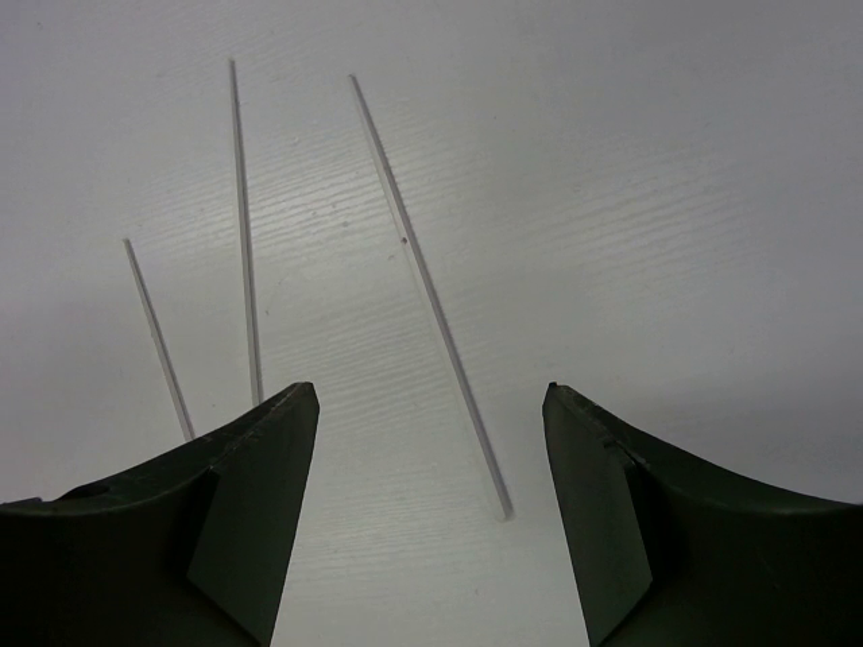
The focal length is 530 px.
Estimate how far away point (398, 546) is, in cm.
27.6
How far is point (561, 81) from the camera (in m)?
0.239
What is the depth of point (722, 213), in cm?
22.9
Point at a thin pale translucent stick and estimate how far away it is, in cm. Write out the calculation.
Pixel: (499, 498)
Edges: (355, 77), (506, 518)
Span in the image = √((506 - 355)² + (518 - 77)²) = 466 px
Actual span ≈ 23.0 cm
Depth = focal length × actual span / span in the image = 530 × 23.0 / 466 = 26.2 cm
